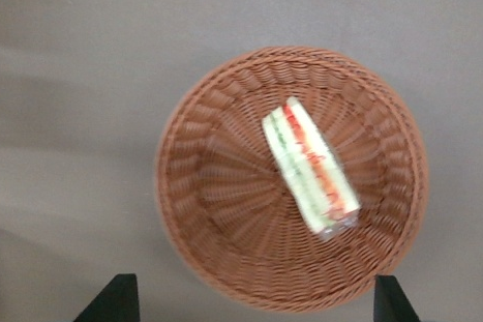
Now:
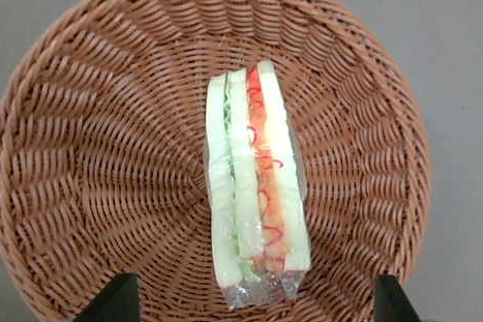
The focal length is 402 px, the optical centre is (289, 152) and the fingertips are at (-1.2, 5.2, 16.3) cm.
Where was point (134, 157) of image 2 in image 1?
[234, 183]
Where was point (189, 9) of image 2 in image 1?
[235, 85]
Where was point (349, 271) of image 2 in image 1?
[392, 203]
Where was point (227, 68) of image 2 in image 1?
[269, 109]
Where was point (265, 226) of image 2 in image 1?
[327, 194]
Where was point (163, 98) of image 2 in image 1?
[238, 142]
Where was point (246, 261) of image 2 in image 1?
[324, 215]
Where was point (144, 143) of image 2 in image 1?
[236, 172]
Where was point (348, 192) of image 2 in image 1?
[373, 154]
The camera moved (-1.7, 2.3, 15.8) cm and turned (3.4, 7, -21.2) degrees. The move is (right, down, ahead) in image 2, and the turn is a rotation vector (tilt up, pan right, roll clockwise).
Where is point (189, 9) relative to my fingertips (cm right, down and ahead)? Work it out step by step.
Same point in image 1: (235, 85)
Lens distortion: small
Without the rotation = (235, 85) rotated by (-3.4, -7, 21.2) degrees = (210, 84)
Parallax in y = 84 - 9 = 75 px
Pixels from centre = 84 - 152 = -68 px
Depth = (focal length * move down - pixels from centre * move ahead) / parallax = (402 * 2.3 - (-68) * 15.8) / 75 = (924.6 - (-1074.4)) / 75 = 1999 / 75 = 26.7 cm
Right of the camera = (x - centre x) * depth / focal length = (189 - 289) * 26.7 / 402 = -6.6 cm
Down from the camera = (y - centre y) * depth / focal length = (9 - 152) * 26.7 / 402 = -9.5 cm
Offset = (right, down, depth) - fingertips = (-6.6, -9.5, 26.7) - (-1.2, 5.2, 16.3) = (-5.4, -14.7, 10.4) cm
Is that point where the fingertips would close? no
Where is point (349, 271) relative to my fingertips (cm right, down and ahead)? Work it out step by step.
Same point in image 1: (392, 203)
Lens distortion: small
Without the rotation = (392, 203) rotated by (-3.4, -7, 21.2) degrees = (314, 250)
Parallax in x = 314 - 349 = -35 px
Pixels from centre = 314 - 289 = 25 px
Depth = (focal length * move right - pixels from centre * move ahead) / parallax = (402 * (-1.7) - 25 * 15.8) / (-35) = (-683.4 - 395) / (-35) = -1078.4 / (-35) = 30.8 cm
Right of the camera = (x - centre x) * depth / focal length = (349 - 289) * 30.8 / 402 = 4.6 cm
Down from the camera = (y - centre y) * depth / focal length = (271 - 152) * 30.8 / 402 = 9.1 cm
Offset = (right, down, depth) - fingertips = (4.6, 9.1, 30.8) - (-1.2, 5.2, 16.3) = (5.8, 3.9, 14.5) cm
Is that point where the fingertips would close? no
